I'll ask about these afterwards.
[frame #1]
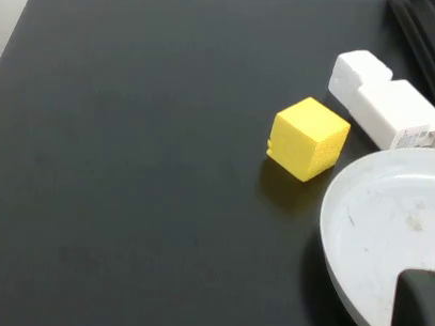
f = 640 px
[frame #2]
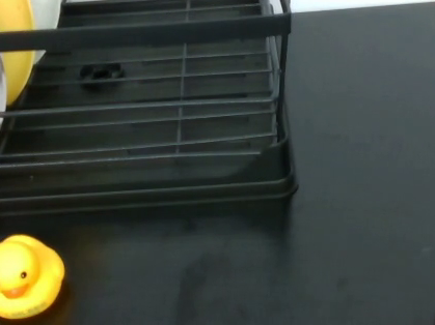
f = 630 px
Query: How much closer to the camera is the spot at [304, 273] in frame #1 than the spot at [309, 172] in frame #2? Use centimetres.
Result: 8.2 centimetres.
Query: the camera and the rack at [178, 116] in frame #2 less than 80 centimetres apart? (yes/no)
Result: Yes.
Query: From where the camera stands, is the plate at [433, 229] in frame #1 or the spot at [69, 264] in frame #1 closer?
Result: The spot at [69, 264] in frame #1.
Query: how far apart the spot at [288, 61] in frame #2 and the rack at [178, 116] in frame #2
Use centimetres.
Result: 13.4 centimetres.
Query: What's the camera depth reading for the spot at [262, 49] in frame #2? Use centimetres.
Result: 58.0 centimetres.
